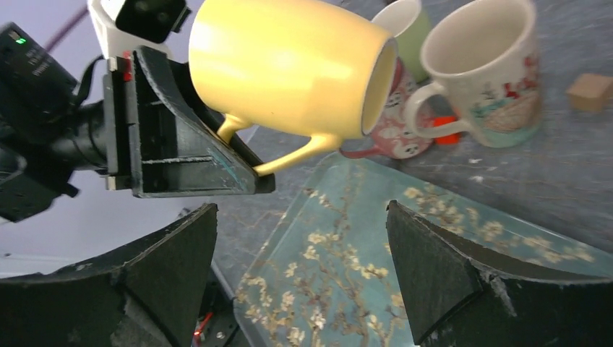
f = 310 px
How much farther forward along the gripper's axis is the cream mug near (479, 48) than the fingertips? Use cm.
About 22.9 centimetres along the axis.
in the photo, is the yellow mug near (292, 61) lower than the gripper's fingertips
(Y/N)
N.
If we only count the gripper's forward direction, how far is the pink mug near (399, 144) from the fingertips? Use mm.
Roughly 202 millimetres.
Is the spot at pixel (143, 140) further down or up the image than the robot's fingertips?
In the image, the spot at pixel (143, 140) appears further up.
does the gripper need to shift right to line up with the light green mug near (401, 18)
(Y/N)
Y.
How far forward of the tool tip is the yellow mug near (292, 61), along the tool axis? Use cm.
Estimated 5.7 centimetres.
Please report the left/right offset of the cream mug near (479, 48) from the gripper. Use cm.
18.7 centimetres to the right, more or less.
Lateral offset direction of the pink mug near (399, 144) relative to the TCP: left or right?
My answer: right.
